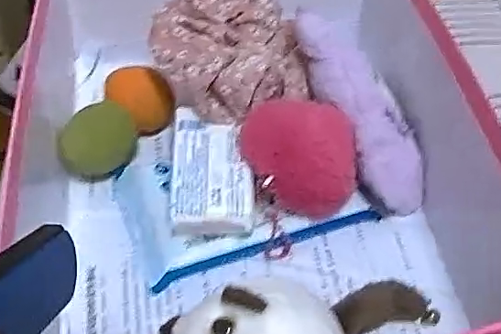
Carrying the orange ball seen at (140, 99) to the red pompom means a horizontal move to the right in the frame.
Left/right direction to push the orange ball seen at (140, 99) to the floral scrunchie: right.
Which way the lilac plush seen at (367, 113) moves to reach the green ball seen at (97, 142), left or right in the image: left.
Toward the floral scrunchie seen at (225, 39), the white plush seen at (257, 328) needs a camera-frame move of 2.2 centimeters left, 10.6 centimeters up and 14.0 centimeters forward.
Taking the white plush seen at (257, 328) as reference, the wipes pack appears on the left side in the photo.
the on-screen vertical direction for getting the red pompom to the floral scrunchie is up
